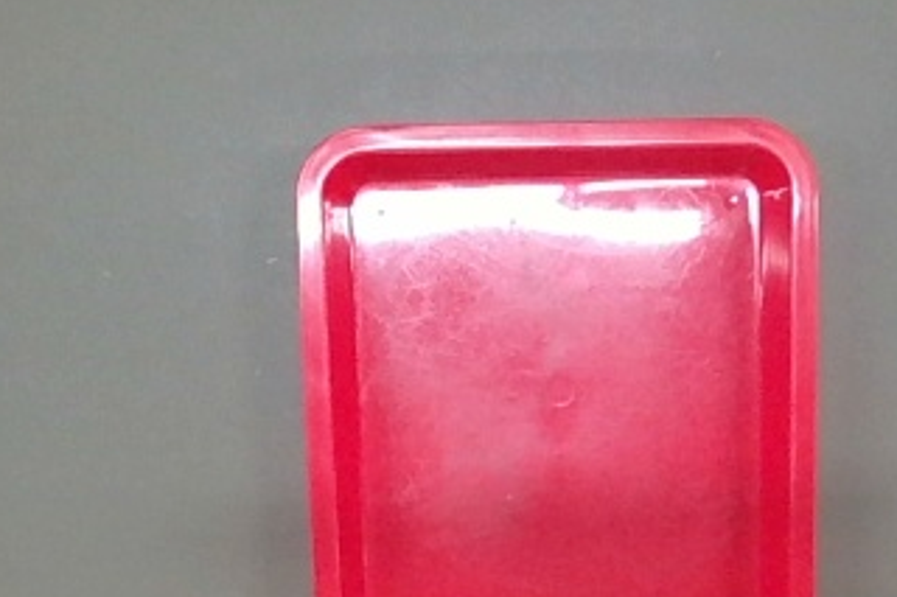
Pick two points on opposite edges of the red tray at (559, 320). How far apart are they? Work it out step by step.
Physical span ≈ 26.2 cm
Edges: (310, 446), (814, 433)
Span in the image = √((814 − 310)² + (446 − 433)²) = 504 px
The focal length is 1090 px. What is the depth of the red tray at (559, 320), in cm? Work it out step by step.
Depth = focal length × physical span ÷ span in the image = 1090 × 26.2 ÷ 504 = 56.7 cm
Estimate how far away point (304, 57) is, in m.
0.563
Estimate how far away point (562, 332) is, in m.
0.583
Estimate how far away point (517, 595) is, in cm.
60.1
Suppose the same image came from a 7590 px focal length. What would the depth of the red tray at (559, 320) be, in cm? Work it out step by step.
Depth = focal length × physical span ÷ span in the image = 7590 × 26.2 ÷ 504 = 394.6 cm
